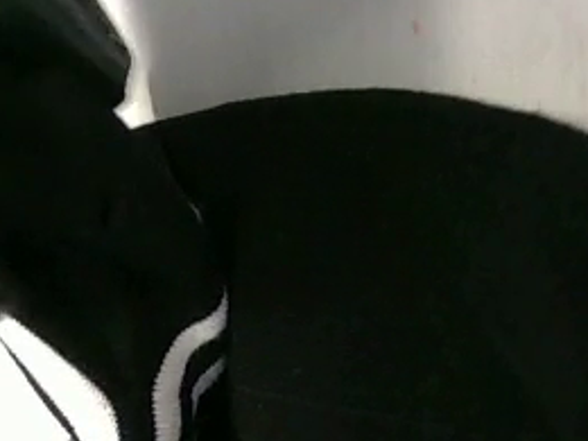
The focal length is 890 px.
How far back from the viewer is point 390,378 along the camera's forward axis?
0.109 metres

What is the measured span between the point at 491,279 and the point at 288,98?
35 mm

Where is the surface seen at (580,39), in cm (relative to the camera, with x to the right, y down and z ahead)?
(2.8, -1.7, 9.5)

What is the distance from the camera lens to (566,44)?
0.095 m

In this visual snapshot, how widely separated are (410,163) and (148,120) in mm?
49

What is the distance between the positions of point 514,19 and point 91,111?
1.90 inches

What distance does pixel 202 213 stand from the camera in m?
0.122

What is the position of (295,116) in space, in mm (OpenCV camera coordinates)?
(0, -13, 115)

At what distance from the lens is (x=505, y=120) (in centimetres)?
10.0

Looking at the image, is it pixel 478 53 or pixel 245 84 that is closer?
pixel 478 53

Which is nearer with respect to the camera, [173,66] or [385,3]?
[385,3]

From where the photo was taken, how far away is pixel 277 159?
11.6 cm

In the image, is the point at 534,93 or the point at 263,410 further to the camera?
the point at 263,410

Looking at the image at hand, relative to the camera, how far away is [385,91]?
4.28 inches

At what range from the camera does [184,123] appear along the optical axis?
124mm

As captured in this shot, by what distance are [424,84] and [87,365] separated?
5.4cm

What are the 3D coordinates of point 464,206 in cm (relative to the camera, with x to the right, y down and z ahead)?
(1.9, -0.1, 10.3)

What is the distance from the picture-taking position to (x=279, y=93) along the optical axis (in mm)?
120

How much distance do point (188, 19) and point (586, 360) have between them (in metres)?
0.070

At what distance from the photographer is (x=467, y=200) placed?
103 millimetres
